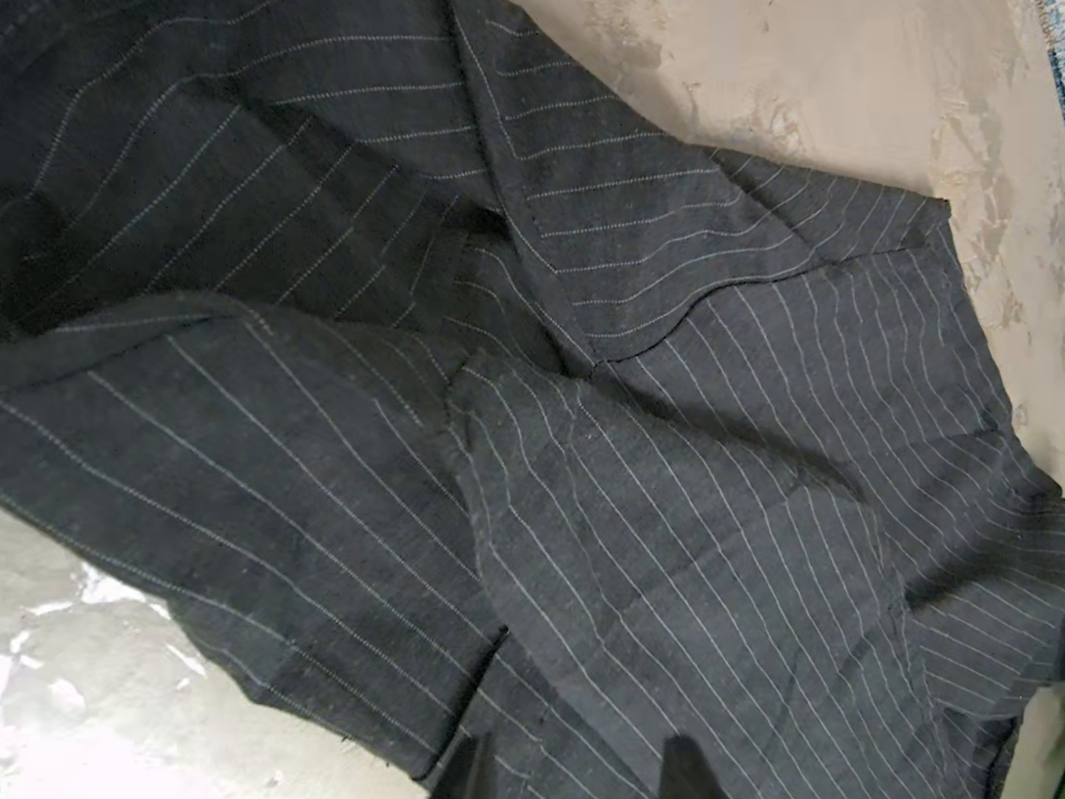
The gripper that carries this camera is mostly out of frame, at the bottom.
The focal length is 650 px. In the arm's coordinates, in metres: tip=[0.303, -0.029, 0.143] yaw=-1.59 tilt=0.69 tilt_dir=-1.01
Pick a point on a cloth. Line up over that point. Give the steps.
Cloth: pixel (527, 408)
Spot straight below the gripper: (352, 561)
Offset right in the image ≈ 0.041 m
Offset up in the image ≈ 0.039 m
Image right, in the arm's axes = (cos(yaw), sin(yaw)) = (cos(-1.59), sin(-1.59)) = (-0.019, -1.000)
Image up, in the arm's axes = (-sin(yaw), cos(yaw)) = (1.000, -0.019)
Move = offset right × image right + offset up × image up = 0.041 × (-0.019, -1.000) + 0.039 × (1.000, -0.019) = (0.038, -0.042) m
Target = tip + move = (0.303, -0.029) + (0.038, -0.042) = (0.341, -0.071) m
Distance to move = √(0.038² + (-0.042)²) = 0.057 m
Lined up before moving (within 0.02 m)? 0.057 ≥ 0.02, so no
